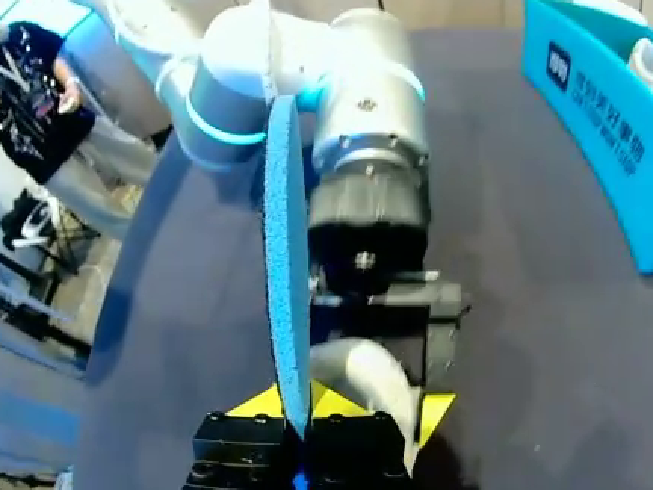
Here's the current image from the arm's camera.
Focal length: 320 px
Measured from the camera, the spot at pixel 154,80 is 29 cm away.
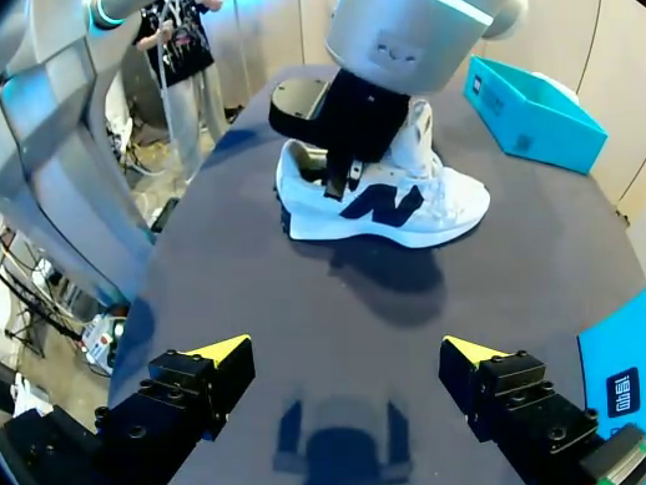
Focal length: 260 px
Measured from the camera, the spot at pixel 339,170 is 23 cm away.
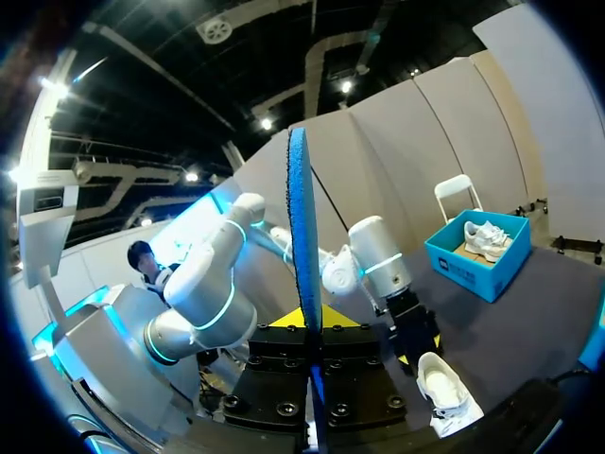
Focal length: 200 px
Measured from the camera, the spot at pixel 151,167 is 334 cm away.
